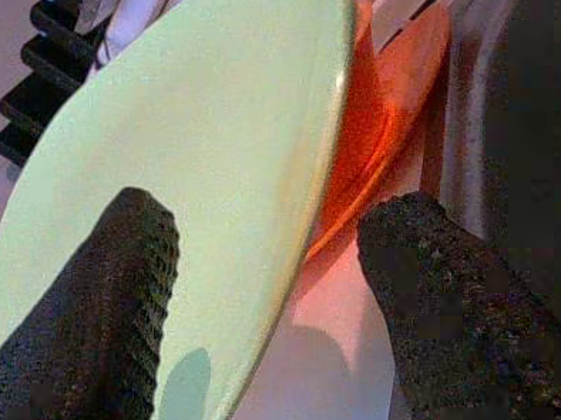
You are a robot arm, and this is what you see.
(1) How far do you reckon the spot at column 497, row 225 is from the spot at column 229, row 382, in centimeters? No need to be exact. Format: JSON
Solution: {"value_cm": 18}
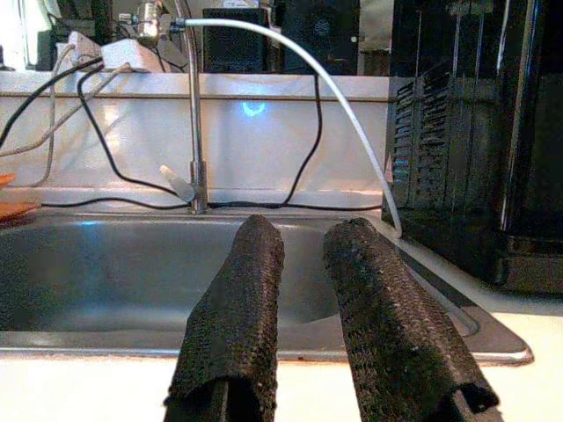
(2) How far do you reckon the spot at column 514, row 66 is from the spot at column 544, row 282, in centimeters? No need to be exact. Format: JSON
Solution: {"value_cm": 16}
